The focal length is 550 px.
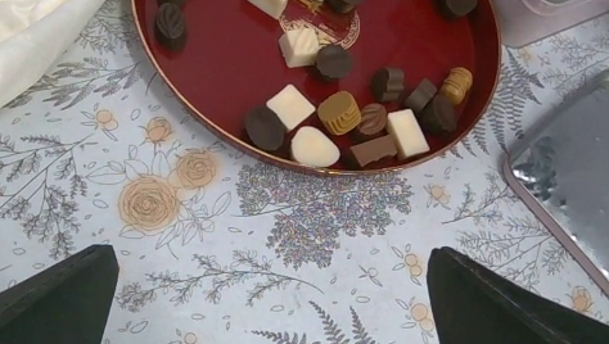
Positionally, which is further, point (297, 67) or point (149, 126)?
point (297, 67)

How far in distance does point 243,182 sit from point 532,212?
0.229 metres

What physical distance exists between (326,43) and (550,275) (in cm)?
24.8

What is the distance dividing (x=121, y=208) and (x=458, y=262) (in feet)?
0.906

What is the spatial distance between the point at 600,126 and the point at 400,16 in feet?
0.654

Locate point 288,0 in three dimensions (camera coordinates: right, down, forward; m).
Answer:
(-0.014, -0.138, 0.447)

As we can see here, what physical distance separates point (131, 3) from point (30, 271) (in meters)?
0.197

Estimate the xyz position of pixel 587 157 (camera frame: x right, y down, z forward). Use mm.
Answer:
(237, -12, 471)

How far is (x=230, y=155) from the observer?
1.284ft

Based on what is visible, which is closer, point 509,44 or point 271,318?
point 271,318

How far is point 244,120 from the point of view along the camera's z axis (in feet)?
1.313

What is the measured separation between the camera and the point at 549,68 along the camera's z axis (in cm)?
50.8

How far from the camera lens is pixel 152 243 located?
352 millimetres

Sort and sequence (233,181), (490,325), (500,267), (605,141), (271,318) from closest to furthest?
(490,325)
(271,318)
(233,181)
(500,267)
(605,141)

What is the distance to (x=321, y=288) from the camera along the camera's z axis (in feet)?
1.211

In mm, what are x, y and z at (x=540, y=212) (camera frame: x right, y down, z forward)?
(183, 32, 436)

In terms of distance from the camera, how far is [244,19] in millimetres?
439

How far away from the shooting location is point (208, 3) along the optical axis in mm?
437

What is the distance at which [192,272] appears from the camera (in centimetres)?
35.1

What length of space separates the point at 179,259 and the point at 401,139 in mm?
182

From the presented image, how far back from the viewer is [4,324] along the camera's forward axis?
0.087 meters

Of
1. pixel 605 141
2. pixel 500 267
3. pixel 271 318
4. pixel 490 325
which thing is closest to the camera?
pixel 490 325

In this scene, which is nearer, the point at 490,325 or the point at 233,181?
the point at 490,325
